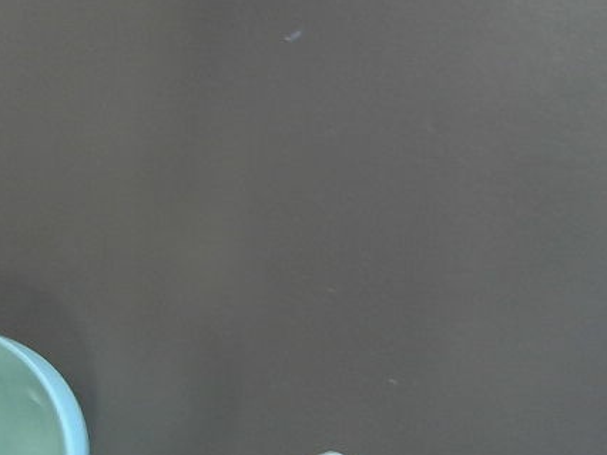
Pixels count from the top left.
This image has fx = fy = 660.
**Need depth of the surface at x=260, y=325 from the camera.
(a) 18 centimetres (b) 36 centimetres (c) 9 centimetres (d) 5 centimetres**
(b)

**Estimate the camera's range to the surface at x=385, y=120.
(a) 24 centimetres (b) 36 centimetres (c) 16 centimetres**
(b)

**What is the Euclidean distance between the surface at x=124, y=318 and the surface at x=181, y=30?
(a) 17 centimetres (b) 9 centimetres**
(a)

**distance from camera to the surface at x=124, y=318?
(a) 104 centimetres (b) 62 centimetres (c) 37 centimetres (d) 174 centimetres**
(c)

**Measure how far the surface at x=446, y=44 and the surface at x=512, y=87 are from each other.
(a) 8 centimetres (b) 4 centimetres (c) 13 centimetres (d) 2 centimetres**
(b)

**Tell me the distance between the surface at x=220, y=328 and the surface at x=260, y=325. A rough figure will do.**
2 centimetres

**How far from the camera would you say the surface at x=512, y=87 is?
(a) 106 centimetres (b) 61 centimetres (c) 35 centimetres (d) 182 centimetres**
(c)

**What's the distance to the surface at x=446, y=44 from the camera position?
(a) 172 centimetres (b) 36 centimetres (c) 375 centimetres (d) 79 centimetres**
(b)

